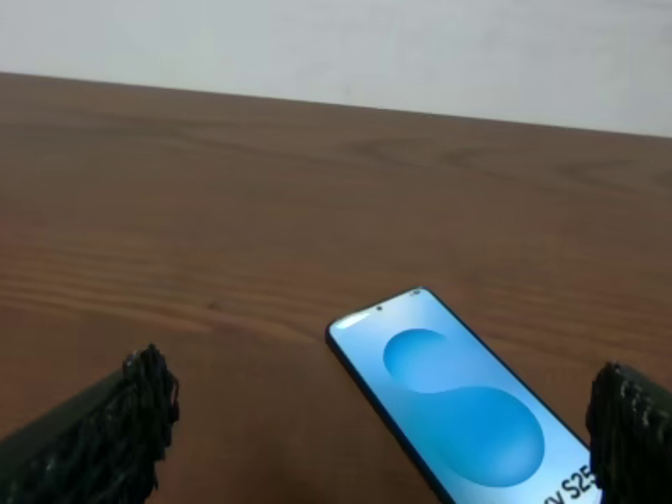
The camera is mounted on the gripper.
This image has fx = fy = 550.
Q1. What's the depth to the phone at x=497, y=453? Spell it out.
A1. ten inches

Q2. teleop check: sideways distance from claw to the phone? Spell it out.
A2. two inches to the right

Q3. I'm the arm. In my wrist camera, how far is the phone above or below where I'm pointing? Spell it out.
A3. six inches down

